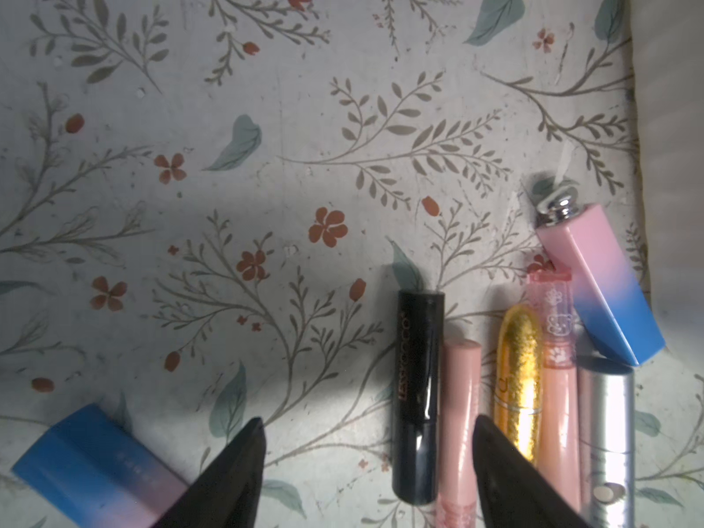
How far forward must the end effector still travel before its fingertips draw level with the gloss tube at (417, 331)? 0.032 m in the pointing direction.
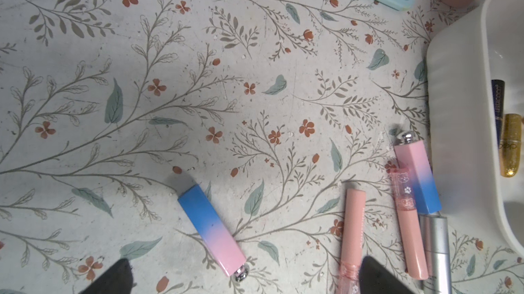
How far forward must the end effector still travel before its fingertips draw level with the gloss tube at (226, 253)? 0.057 m in the pointing direction.
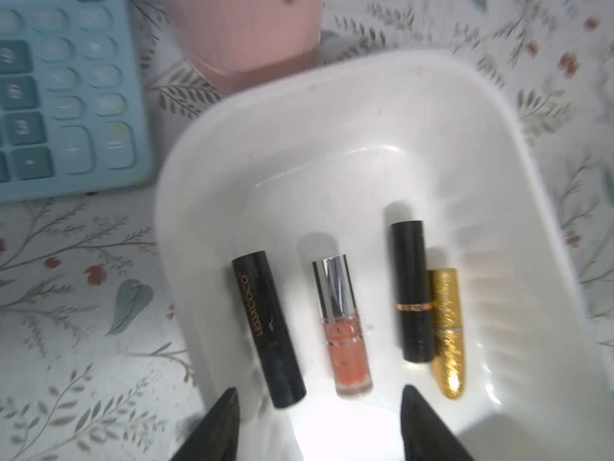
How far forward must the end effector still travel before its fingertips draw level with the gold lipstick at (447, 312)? 0.064 m in the pointing direction.
